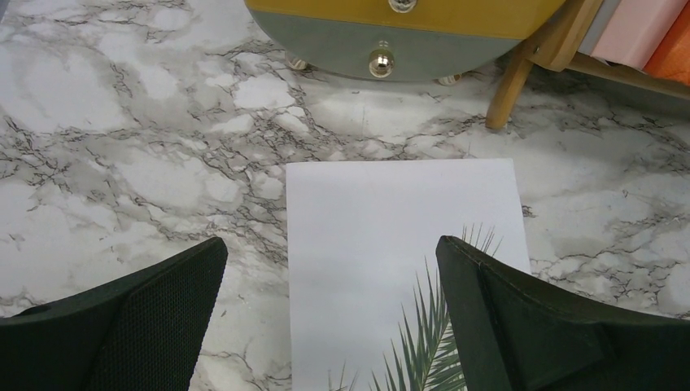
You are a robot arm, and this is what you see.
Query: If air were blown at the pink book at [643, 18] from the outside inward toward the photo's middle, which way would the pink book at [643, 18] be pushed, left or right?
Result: Left
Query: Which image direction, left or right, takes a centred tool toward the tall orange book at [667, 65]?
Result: Right
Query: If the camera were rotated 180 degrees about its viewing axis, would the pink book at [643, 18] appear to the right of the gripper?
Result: No
